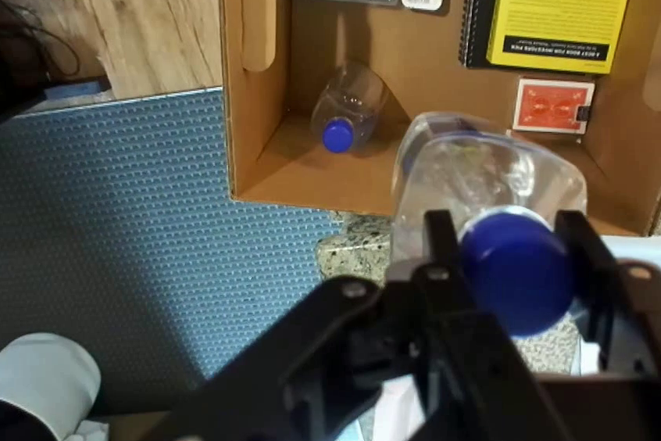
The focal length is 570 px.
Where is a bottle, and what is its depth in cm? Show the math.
Position in the image: (355, 95)
Opposite edges: (319, 95), (376, 121)
Size in pixels = sqrt((376 - 319)^2 + (121 - 95)^2) = 63 px
True size ≈ 6.6 cm
Distance from the camera = focal length * true size / size in pixels = 570 * 6.6 / 63 = 59.7 cm
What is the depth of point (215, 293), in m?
1.917
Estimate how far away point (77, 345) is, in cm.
203.9
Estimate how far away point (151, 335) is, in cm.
200.3
